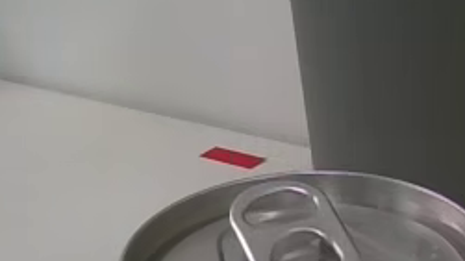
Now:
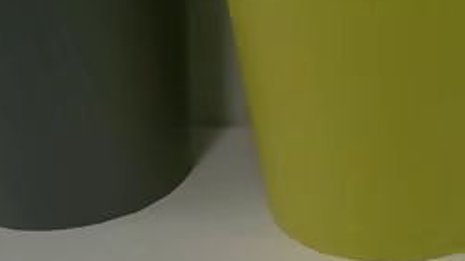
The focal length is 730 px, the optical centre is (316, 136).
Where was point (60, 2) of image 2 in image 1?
out of view
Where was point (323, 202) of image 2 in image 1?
out of view
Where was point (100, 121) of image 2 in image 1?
out of view
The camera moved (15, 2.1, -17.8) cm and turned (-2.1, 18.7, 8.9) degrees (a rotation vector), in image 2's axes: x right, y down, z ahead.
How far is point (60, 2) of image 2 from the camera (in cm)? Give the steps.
Match in image 1: out of view, so can't triangulate
Depth by eye ~ 39.5 cm
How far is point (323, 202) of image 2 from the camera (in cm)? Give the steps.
Match in image 1: out of view, so can't triangulate
Depth by eye ~ 39.8 cm
